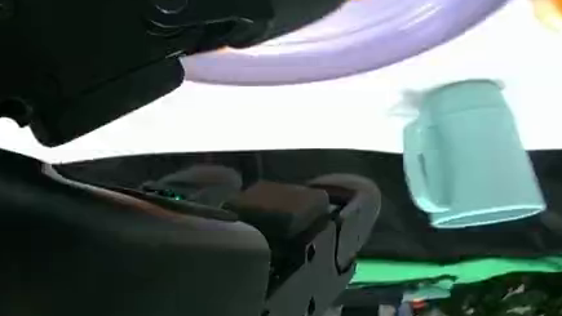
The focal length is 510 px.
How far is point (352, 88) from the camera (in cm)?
35.9
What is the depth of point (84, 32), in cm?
7.4
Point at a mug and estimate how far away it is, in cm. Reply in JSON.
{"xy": [469, 174], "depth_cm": 34.2}
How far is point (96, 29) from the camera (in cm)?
7.5
